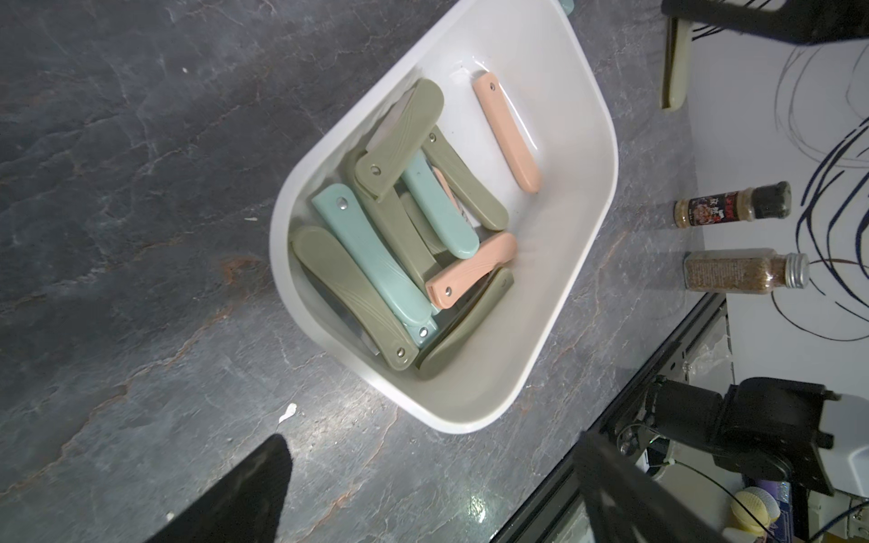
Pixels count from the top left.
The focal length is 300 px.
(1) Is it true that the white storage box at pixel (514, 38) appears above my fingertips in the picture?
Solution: yes
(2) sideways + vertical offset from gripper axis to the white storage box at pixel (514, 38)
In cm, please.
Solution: right: 6.1 centimeters / up: 13.2 centimeters
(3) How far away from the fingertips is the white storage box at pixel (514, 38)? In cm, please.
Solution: approx. 25.2 centimeters
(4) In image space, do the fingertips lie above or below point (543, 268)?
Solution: below
